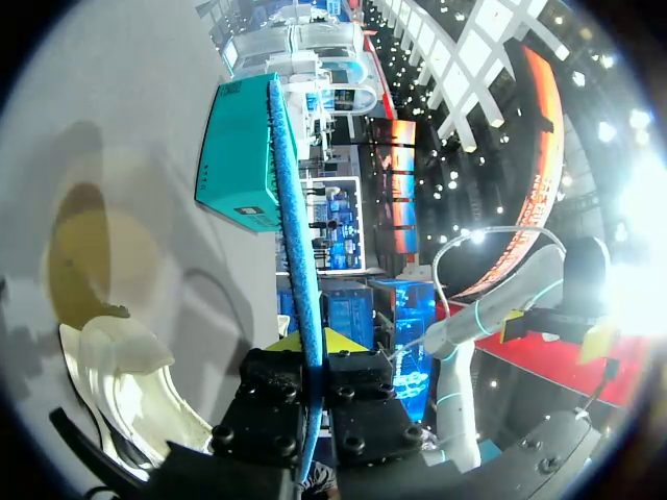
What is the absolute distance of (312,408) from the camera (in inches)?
2.98

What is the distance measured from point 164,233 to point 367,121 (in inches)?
302.63

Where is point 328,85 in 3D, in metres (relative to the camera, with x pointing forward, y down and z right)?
(4.999, -4.631, 0.066)

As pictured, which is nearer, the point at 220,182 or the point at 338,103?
the point at 220,182

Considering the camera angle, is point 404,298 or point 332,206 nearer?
point 404,298

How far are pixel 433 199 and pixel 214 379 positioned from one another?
23.585ft

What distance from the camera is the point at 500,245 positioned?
3.861m

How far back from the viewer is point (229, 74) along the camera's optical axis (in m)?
0.391

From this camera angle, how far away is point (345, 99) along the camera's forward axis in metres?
5.604

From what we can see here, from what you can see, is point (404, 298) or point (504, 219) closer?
point (404, 298)

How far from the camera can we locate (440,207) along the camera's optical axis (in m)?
5.999

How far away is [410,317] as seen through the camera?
7.995 ft

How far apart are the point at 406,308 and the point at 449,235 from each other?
4241mm

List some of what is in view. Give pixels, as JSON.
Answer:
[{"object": "white shoe", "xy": [126, 396]}, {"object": "insole", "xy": [294, 199]}]

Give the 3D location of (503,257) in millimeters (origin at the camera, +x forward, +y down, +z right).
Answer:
(3720, 185, 3928)

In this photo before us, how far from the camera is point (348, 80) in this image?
5.040m

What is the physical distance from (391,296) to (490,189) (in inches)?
156.31

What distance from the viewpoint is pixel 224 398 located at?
0.358 metres
